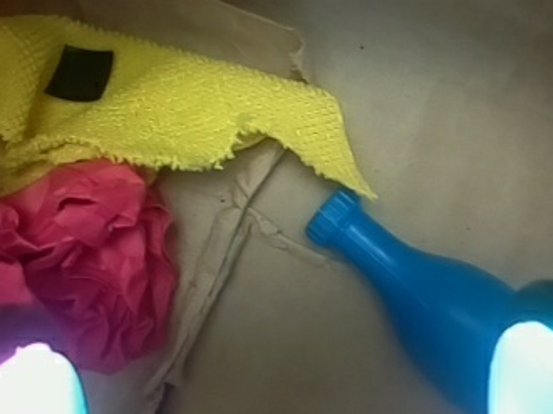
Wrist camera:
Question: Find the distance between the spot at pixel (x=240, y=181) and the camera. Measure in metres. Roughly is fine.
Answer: 0.15m

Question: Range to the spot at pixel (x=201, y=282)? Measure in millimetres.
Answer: 150mm

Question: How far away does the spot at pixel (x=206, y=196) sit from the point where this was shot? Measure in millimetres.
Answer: 151mm

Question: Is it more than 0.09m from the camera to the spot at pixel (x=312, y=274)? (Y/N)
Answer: Y

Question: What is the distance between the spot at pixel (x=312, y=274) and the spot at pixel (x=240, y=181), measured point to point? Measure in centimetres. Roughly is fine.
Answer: 3cm

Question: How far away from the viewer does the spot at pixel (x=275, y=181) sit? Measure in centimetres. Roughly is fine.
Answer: 15cm

